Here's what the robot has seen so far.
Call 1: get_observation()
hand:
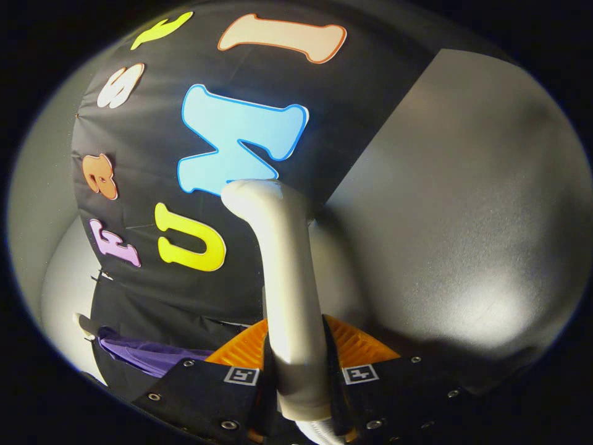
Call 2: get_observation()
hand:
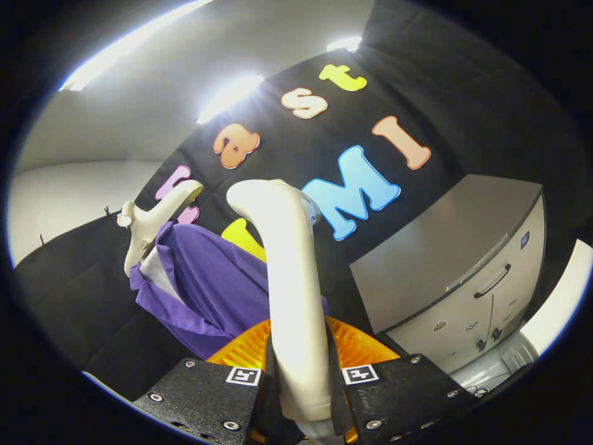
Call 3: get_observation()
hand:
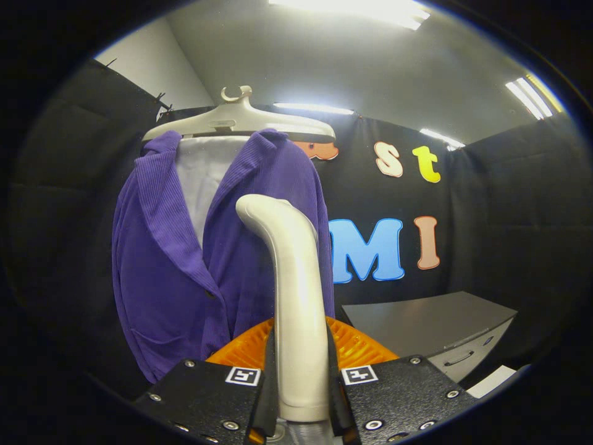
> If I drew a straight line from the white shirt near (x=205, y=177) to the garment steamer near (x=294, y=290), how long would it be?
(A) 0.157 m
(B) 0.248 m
(B)
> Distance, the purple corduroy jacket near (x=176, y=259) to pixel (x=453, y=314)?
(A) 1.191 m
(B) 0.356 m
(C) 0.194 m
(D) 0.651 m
(D)
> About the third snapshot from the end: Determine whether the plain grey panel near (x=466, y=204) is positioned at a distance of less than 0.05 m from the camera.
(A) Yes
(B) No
(B)
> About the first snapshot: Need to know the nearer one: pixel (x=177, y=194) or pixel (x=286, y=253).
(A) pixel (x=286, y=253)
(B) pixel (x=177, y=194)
(A)
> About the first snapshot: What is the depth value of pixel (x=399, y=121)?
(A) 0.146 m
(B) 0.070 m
(A)
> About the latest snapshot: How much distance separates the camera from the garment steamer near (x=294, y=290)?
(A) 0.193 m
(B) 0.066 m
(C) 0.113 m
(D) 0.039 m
(C)
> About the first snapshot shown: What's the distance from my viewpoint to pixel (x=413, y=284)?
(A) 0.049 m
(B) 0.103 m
(B)
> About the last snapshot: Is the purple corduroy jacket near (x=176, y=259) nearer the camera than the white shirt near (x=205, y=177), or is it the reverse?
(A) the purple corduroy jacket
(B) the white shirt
(A)
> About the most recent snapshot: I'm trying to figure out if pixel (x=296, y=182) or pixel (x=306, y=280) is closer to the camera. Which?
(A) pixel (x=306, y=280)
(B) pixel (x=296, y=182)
(A)
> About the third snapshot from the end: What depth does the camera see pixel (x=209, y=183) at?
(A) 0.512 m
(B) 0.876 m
(A)
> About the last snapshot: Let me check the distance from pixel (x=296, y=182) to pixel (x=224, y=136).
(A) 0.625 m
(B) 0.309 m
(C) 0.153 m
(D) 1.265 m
(C)
